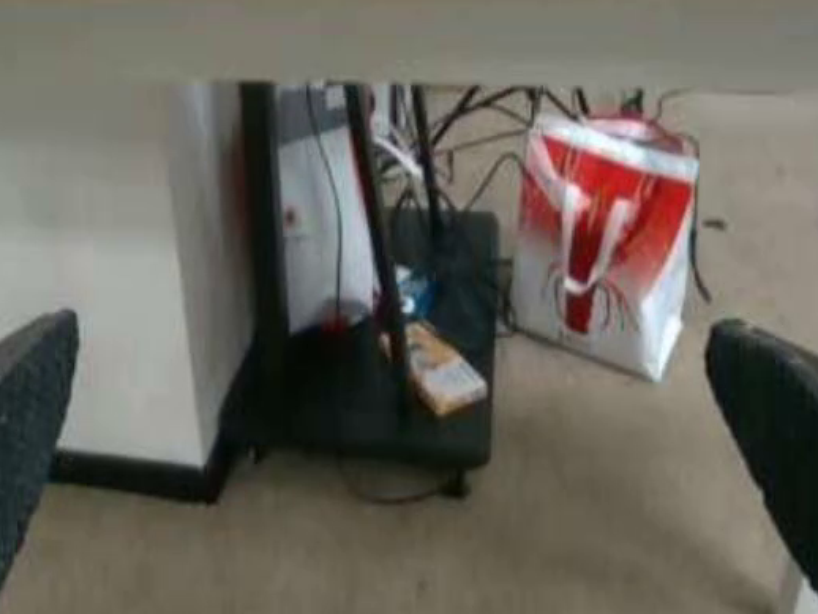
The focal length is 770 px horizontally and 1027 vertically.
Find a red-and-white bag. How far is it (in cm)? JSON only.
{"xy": [607, 187], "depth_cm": 126.1}
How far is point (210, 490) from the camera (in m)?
1.139
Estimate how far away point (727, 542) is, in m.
1.039
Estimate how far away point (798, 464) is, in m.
0.100
